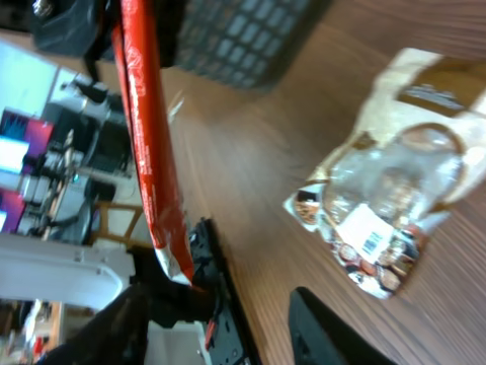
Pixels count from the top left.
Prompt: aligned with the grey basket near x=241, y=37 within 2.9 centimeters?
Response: No

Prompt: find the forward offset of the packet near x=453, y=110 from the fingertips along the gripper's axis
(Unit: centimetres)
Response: 20.7

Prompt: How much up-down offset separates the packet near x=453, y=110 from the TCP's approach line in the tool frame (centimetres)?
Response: up 1.1

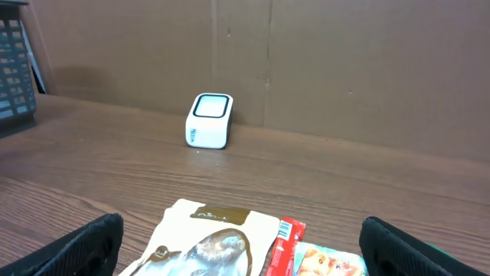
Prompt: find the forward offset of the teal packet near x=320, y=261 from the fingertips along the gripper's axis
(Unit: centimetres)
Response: 9.5

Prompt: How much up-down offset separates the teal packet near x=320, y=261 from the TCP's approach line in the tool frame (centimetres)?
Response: down 13.5

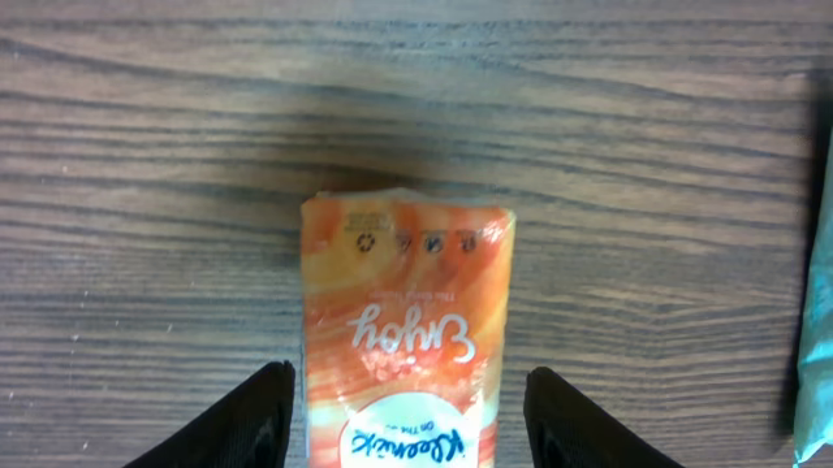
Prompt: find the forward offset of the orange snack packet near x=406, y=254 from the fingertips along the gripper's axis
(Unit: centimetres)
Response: 1.3

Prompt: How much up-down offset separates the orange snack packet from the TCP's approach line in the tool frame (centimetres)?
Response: up 2.7

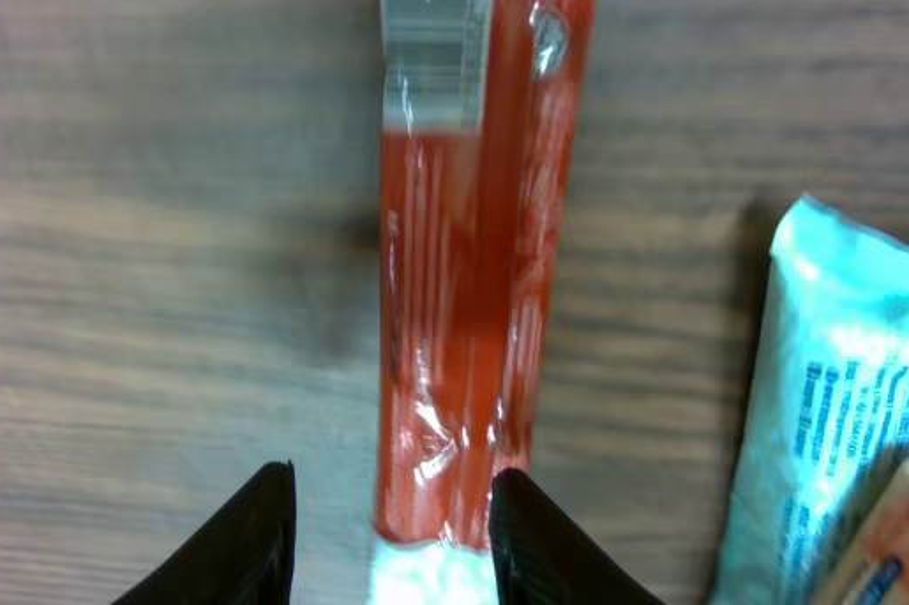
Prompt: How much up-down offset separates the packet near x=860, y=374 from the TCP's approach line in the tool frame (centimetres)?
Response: up 2.4

